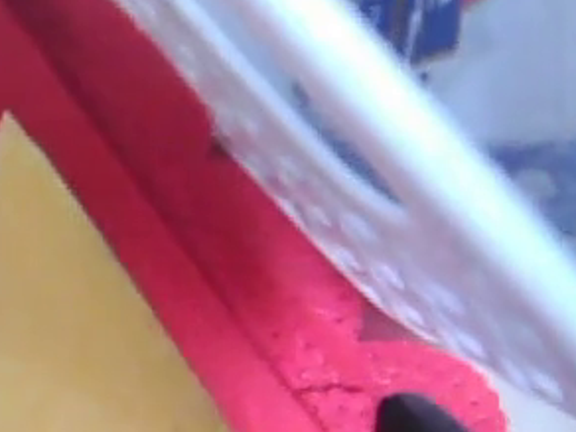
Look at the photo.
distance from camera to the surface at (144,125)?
13.4 cm
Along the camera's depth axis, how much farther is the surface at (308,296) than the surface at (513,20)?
5.1 cm
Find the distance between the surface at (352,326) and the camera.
14.3 cm
